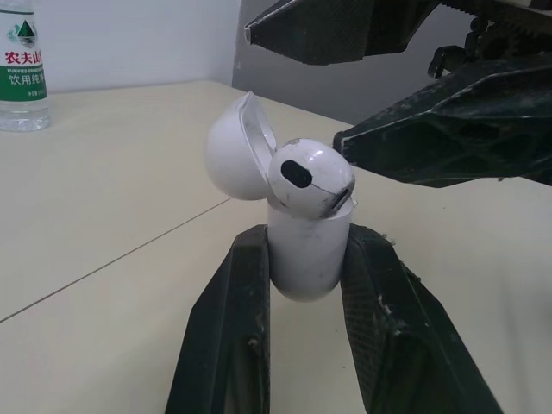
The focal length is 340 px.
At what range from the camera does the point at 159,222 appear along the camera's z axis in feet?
0.937

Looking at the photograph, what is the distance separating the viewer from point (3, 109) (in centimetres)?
39.6

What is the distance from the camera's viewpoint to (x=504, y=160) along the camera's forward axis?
75 mm

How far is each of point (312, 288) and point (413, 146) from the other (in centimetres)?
4.1

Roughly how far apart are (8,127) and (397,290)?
48.3 cm

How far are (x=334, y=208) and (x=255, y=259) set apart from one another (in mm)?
20

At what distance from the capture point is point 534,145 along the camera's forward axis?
0.236 feet

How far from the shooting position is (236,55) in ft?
3.075

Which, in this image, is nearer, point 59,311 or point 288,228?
point 288,228

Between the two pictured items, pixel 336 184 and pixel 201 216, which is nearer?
pixel 336 184

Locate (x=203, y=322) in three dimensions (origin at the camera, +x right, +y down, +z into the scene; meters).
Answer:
(-0.014, 0.021, 0.063)

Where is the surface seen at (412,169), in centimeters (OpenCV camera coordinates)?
(3.2, -0.9, 8.0)

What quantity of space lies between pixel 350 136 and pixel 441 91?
0.021 m

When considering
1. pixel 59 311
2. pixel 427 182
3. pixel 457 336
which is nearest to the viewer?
pixel 457 336

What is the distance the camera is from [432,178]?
8.2 centimetres

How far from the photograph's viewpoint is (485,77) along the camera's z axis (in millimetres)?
68

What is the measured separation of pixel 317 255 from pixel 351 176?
0.79 inches

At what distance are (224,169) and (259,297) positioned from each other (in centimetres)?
2.8

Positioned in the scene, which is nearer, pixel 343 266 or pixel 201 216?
pixel 343 266

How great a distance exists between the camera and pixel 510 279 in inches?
12.00

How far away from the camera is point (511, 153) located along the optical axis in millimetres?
74

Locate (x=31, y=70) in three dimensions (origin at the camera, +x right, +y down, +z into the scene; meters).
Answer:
(-0.289, -0.162, 0.393)

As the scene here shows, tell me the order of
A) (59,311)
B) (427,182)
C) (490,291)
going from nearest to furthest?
(427,182) < (59,311) < (490,291)
